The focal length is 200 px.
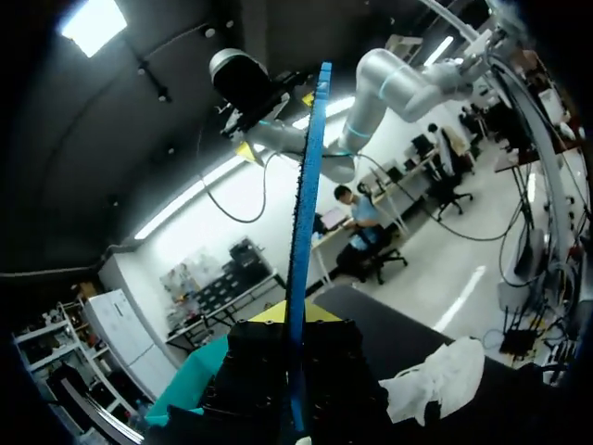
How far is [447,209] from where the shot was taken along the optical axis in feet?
7.728

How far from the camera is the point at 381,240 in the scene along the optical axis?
206.1 cm

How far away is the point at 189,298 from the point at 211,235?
3.915 feet

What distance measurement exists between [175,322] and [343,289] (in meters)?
3.370

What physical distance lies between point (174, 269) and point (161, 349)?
4.915 feet

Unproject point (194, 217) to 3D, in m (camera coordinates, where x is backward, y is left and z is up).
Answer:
(-3.084, 1.798, 0.179)

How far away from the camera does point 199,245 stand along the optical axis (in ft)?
10.035

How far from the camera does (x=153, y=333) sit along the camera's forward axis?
226.4cm

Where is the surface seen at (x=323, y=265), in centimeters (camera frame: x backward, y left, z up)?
(-285.3, -39.7, -56.3)

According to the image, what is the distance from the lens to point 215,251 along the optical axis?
3.070m

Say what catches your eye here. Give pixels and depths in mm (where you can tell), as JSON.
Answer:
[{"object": "insole", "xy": [306, 233], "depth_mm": 77}, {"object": "shoe", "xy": [435, 380]}]

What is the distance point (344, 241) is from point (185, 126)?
3.184 m

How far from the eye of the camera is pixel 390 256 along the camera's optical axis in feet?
8.004

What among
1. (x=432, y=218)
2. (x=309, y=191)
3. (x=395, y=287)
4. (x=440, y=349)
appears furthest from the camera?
(x=432, y=218)

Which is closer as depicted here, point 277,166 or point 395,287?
point 395,287

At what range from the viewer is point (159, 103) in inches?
63.01

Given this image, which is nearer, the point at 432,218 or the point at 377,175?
the point at 432,218

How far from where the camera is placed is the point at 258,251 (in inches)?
110.29
